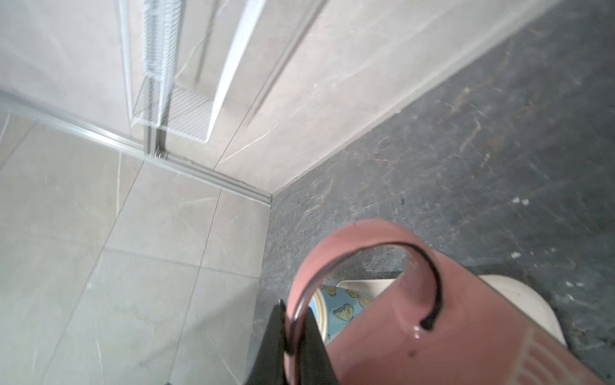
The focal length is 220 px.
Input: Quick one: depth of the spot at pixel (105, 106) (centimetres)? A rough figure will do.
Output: It's 56 centimetres away.
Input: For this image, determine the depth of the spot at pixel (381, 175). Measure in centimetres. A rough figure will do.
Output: Maybe 40 centimetres.
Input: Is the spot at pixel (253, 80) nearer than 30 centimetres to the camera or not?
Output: no
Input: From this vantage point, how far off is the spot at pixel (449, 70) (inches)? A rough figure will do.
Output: It's about 14 inches away.
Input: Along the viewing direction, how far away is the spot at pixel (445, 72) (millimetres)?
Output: Maybe 352 millimetres.
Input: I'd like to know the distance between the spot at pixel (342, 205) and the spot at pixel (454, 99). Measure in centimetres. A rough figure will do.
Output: approx 25 centimetres
